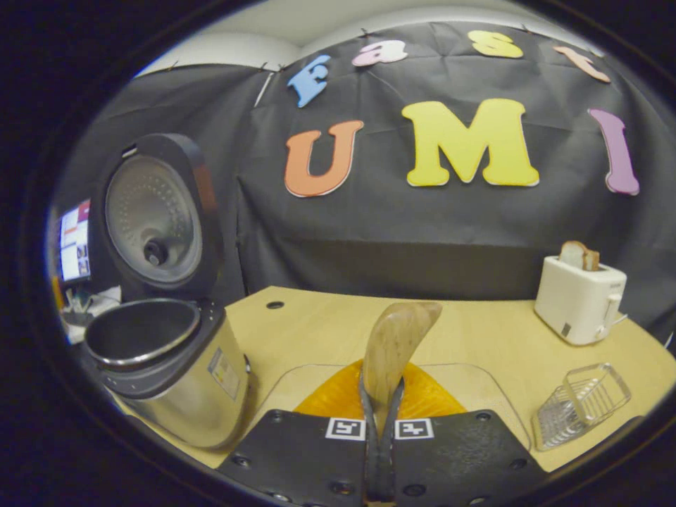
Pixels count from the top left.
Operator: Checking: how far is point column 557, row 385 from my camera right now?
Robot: 15.6cm
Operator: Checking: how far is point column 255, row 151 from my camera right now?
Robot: 96.8cm
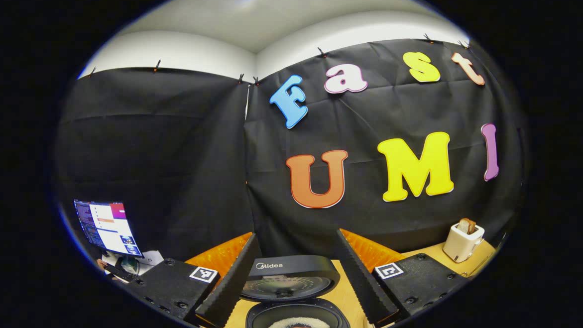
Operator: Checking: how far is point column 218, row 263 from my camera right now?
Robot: 7.9cm
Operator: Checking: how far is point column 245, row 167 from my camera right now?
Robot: 91.4cm
